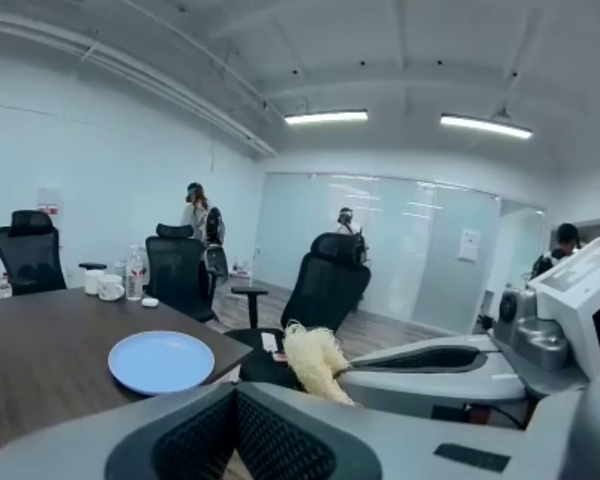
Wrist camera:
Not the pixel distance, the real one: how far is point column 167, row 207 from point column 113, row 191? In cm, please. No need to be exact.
Somewhere around 98 cm.
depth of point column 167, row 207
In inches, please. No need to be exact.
Maybe 131 in.
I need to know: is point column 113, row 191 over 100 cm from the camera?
Yes.
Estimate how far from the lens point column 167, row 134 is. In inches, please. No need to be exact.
Somewhere near 129 in.
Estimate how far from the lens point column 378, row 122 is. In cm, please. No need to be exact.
It's about 487 cm away.
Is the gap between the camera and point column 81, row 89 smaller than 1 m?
No.
